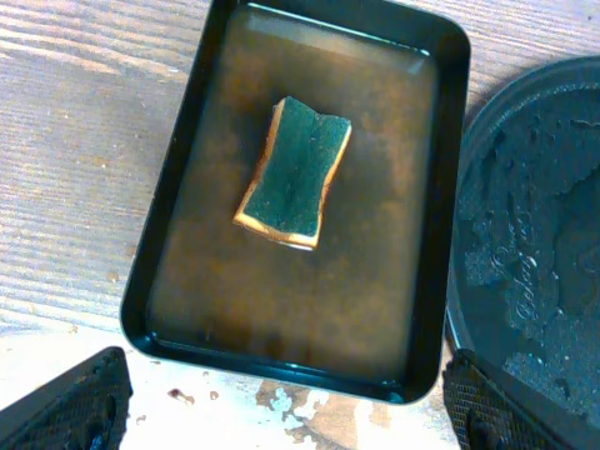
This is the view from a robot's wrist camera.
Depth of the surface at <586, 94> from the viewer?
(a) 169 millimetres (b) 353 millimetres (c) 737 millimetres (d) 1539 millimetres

(b) 353 millimetres

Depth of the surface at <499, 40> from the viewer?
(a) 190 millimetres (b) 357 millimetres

(b) 357 millimetres

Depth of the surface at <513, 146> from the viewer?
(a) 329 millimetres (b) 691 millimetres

(a) 329 millimetres

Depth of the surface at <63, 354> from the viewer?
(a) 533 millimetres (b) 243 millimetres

(b) 243 millimetres

